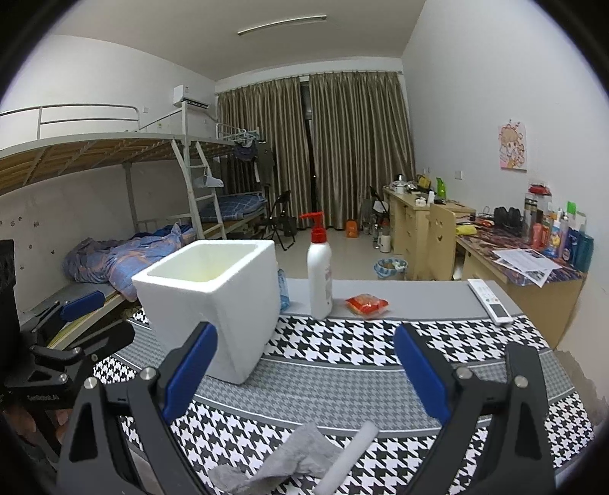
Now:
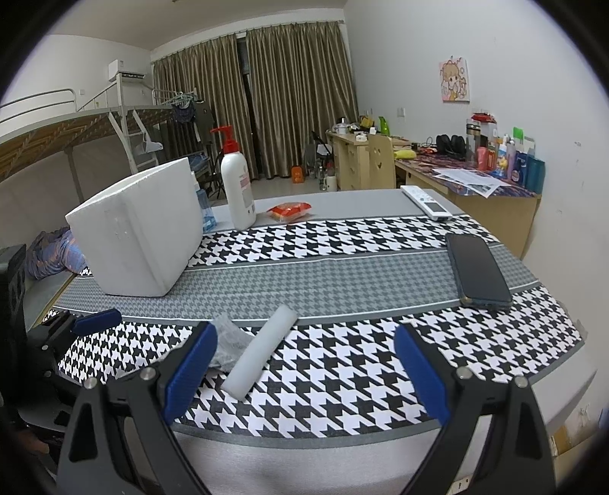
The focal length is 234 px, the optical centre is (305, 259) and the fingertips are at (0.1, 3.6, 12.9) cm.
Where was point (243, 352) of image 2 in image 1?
[333, 464]
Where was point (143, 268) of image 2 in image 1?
[223, 357]
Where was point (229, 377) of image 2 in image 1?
[320, 484]
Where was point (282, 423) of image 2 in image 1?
out of view
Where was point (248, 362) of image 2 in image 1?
[336, 472]
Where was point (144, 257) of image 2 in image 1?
[229, 351]
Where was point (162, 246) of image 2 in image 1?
[245, 339]
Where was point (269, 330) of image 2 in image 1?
[355, 445]
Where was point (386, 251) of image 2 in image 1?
[455, 364]
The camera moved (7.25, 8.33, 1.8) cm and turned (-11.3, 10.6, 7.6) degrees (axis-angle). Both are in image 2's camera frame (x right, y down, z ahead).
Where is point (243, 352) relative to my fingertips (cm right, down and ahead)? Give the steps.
Same point in image 1: (333, 464)
Lens distortion: too large to triangulate
Depth by eye ≈ 19.1 cm
Right of the camera ≈ -5.4 cm
Down from the camera ≈ 8.2 cm
Offset = (right, down, depth) − fingertips = (-5.4, 8.2, 19.1) − (0.1, 3.6, 12.9) = (-5.5, 4.6, 6.2) cm
If I closed now, would that point be between the fingertips? no
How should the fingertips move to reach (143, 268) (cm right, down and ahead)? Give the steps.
Same point in image 1: (223, 357)
Lens distortion: too large to triangulate
Depth by eye ≈ 25.5 cm
Right of the camera ≈ -21.4 cm
Down from the camera ≈ 1.1 cm
Offset = (right, down, depth) − fingertips = (-21.4, 1.1, 25.5) − (0.1, 3.6, 12.9) = (-21.5, -2.5, 12.6) cm
If I closed now, would that point be between the fingertips? no
